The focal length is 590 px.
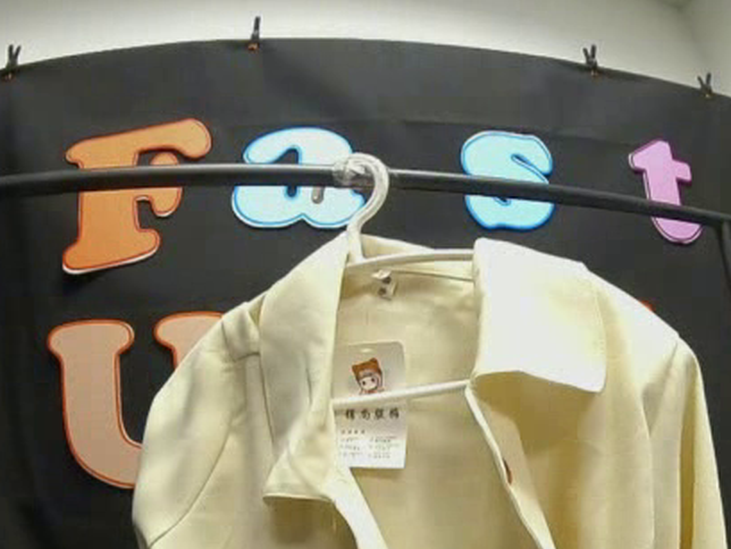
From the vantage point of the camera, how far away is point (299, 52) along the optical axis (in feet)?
3.930

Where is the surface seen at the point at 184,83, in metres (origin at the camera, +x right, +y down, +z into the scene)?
(-0.389, -0.475, 1.130)

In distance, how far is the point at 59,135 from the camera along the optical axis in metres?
1.042

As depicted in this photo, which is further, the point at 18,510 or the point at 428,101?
the point at 428,101

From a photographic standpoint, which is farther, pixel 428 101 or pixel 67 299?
pixel 428 101

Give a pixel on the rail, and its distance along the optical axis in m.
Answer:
(249,174), 0.412 m

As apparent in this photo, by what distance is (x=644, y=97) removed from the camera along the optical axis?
1304mm

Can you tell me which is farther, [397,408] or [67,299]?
[67,299]

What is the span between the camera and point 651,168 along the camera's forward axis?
47.01 inches

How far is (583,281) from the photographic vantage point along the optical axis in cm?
32.1

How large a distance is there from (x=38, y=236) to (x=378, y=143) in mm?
678

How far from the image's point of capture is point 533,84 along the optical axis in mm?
1248

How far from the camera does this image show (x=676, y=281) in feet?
3.674

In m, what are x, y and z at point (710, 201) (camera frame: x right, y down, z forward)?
(0.817, -0.240, 1.205)

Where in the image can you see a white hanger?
(381,179)

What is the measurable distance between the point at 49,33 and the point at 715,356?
2.173 meters

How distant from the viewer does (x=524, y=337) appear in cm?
29.8

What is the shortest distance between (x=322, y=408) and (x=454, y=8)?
2161 mm

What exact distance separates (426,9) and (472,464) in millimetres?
2105
